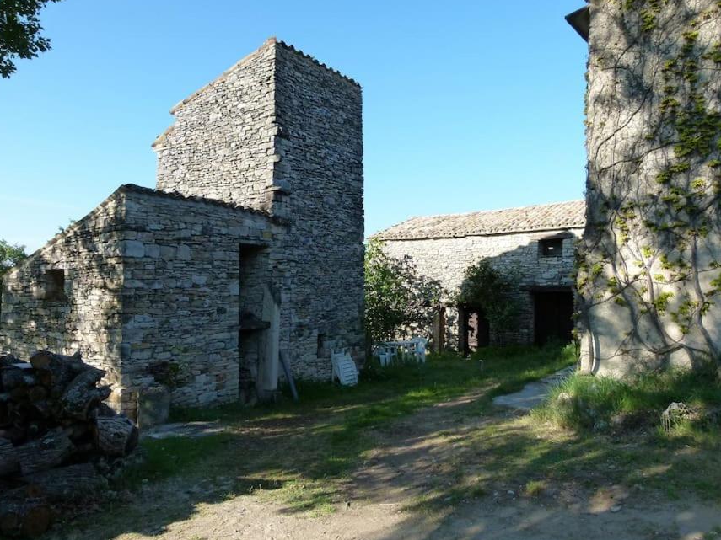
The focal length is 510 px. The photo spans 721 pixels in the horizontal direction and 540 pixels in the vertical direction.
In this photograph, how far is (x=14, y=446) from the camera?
4735 mm

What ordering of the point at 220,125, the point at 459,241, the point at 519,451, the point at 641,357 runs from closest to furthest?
the point at 519,451 < the point at 641,357 < the point at 220,125 < the point at 459,241

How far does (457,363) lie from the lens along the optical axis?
1558 cm

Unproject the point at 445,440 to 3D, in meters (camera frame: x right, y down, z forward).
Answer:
(1.15, 2.29, 6.84)

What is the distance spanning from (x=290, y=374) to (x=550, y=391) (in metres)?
4.98

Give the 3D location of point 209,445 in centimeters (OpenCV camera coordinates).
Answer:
(-206, 239, 696)

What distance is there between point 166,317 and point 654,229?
7.58 meters

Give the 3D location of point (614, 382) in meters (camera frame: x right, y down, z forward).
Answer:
(3.58, 1.58, 7.16)

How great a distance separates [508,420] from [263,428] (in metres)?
3.78

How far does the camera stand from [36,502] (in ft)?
14.4

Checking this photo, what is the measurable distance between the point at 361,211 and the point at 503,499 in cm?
885

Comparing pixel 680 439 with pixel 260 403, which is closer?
pixel 680 439

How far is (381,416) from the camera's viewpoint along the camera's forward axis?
8.52 meters

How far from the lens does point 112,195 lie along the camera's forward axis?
808 centimetres

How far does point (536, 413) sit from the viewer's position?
7.24 meters

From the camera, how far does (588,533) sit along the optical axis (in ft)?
12.9

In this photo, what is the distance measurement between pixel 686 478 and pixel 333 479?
11.4 feet

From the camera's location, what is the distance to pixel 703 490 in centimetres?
445

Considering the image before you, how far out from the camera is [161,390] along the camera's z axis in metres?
7.96

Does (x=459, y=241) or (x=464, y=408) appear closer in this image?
(x=464, y=408)

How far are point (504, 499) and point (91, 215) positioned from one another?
754cm

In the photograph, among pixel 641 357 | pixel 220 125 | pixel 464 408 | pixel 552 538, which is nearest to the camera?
pixel 552 538

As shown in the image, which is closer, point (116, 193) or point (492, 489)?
point (492, 489)
